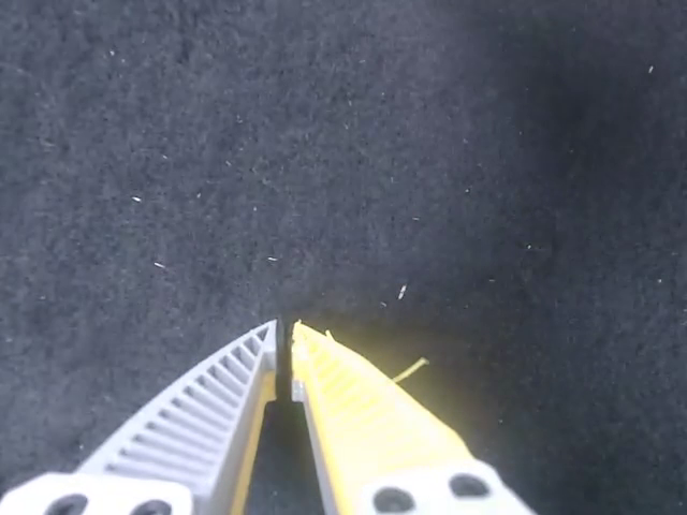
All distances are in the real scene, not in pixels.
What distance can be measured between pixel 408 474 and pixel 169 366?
84mm

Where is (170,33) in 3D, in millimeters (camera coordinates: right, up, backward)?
(-50, 65, -141)

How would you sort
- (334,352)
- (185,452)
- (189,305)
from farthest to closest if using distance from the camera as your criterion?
(189,305)
(334,352)
(185,452)

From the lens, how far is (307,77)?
14.4 cm

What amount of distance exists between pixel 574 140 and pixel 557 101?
0.042ft

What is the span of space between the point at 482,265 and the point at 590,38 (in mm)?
78

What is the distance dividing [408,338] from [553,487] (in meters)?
0.063

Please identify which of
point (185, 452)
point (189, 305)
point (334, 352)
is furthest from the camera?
point (189, 305)

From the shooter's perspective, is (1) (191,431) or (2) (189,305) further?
(2) (189,305)

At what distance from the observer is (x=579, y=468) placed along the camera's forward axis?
146mm

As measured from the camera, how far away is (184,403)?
0.097m

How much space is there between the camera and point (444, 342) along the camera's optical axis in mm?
145

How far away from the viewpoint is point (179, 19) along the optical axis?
14.1 centimetres

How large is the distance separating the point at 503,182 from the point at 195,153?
3.62 inches

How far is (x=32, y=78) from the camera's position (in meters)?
0.138

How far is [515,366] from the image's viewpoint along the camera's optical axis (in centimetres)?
14.6

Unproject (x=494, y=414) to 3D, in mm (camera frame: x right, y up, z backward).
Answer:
(45, -47, -145)

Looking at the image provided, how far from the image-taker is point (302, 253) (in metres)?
0.143

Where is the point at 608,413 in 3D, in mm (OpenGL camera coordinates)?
(80, -47, -147)

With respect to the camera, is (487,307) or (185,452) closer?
(185,452)

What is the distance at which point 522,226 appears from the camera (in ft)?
0.482

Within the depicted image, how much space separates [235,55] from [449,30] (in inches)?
2.52

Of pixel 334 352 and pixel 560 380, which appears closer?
pixel 334 352
